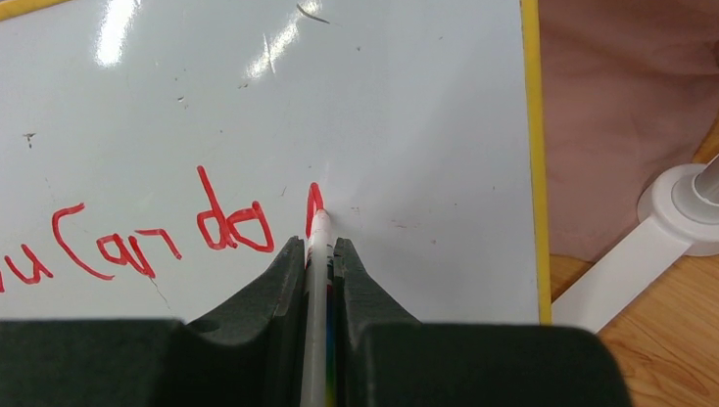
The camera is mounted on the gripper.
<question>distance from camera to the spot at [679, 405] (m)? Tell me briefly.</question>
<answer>Depth: 0.262m.</answer>
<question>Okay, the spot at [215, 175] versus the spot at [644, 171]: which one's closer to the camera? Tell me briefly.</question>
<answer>The spot at [215, 175] is closer.</answer>
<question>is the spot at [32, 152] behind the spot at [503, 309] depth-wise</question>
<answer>nope</answer>
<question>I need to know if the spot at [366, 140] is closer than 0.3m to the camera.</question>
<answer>yep</answer>
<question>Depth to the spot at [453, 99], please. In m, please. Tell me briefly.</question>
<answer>I'd estimate 0.168m.</answer>
